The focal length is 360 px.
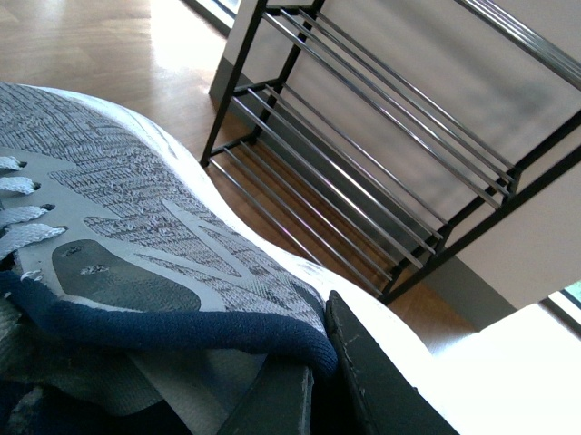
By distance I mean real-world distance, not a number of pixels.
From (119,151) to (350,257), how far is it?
0.767 meters

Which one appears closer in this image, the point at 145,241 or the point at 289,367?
the point at 289,367

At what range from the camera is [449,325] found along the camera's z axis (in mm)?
873

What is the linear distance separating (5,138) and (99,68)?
98.6 cm

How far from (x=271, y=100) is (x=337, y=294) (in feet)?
2.798

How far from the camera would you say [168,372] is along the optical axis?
78 mm

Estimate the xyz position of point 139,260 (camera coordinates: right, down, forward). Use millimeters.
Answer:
(-37, 10, 89)

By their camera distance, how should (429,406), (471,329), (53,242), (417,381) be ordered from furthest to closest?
1. (471,329)
2. (417,381)
3. (53,242)
4. (429,406)

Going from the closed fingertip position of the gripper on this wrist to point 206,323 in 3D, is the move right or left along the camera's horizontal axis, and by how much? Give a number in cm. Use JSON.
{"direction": "left", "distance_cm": 2.4}

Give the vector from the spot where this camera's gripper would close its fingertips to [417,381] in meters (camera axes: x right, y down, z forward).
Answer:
(0.034, 0.031, 0.019)

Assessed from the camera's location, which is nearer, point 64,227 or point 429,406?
point 429,406

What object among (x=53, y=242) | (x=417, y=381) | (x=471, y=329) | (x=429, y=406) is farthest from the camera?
(x=471, y=329)

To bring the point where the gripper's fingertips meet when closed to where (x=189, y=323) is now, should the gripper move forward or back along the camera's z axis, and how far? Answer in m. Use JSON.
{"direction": "back", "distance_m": 0.032}

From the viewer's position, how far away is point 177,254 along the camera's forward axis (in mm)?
94

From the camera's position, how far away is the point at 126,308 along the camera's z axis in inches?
2.86

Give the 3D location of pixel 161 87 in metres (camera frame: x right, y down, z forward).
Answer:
(-0.363, -0.377, 1.006)

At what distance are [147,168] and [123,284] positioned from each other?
70mm

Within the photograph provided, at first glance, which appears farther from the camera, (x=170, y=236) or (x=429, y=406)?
(x=170, y=236)

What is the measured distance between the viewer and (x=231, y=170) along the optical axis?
0.888m

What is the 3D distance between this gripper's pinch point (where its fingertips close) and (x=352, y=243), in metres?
0.813

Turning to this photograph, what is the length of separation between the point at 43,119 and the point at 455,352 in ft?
2.962

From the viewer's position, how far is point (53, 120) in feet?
0.467

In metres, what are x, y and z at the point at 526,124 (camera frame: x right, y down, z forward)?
(0.397, -0.164, 0.603)

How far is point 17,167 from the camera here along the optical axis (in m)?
0.117

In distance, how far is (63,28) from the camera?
99.0 cm

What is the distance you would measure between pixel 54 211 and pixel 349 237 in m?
0.837

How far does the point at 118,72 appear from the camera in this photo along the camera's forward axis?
3.185ft
